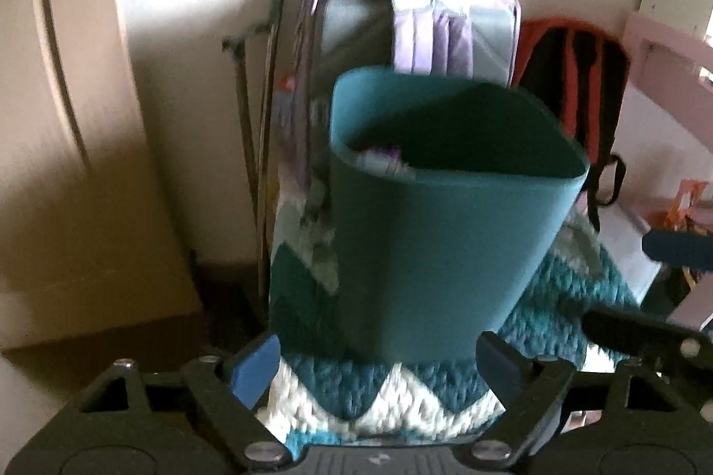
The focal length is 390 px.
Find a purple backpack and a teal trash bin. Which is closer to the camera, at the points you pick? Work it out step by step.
Purple backpack: at (427, 15), depth ≈ 39.9 cm
Teal trash bin: at (440, 243), depth ≈ 29.1 cm
Compare the depths: 29.1 < 39.9
Closer: teal trash bin
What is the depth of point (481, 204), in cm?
26.4
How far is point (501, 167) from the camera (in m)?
0.45
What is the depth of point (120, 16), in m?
0.42
